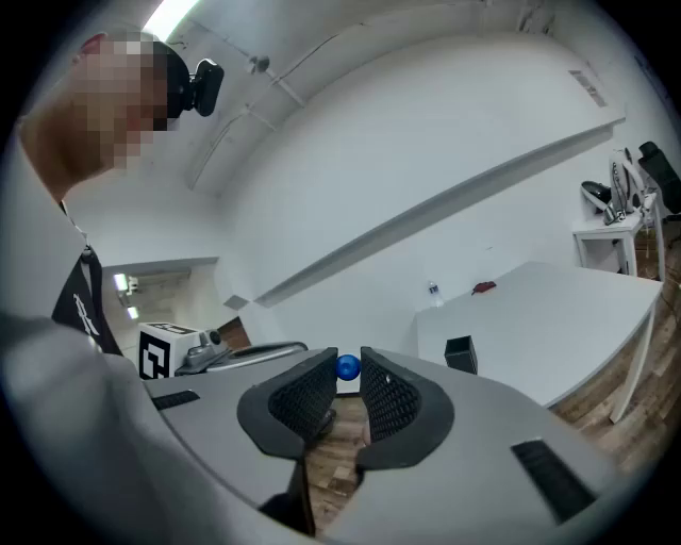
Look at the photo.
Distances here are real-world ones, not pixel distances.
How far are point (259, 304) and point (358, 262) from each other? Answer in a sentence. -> They're about 1.24 metres apart.
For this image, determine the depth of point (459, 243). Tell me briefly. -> Roughly 1.01 metres from the viewpoint.
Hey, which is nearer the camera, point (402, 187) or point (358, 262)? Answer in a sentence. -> Point (402, 187) is the nearer one.
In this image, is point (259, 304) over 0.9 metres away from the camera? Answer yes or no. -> yes
